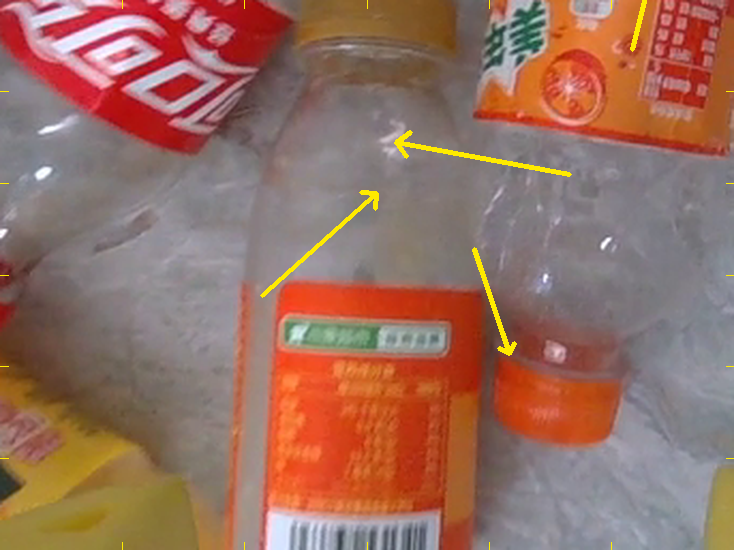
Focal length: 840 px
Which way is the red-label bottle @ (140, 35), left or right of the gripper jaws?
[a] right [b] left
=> [b] left
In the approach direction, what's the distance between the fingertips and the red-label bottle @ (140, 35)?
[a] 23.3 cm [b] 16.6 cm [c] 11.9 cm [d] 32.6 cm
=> [c] 11.9 cm
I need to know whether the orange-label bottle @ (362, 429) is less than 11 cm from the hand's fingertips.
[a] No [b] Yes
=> [b] Yes
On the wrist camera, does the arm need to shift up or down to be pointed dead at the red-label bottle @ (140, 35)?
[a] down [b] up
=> [b] up
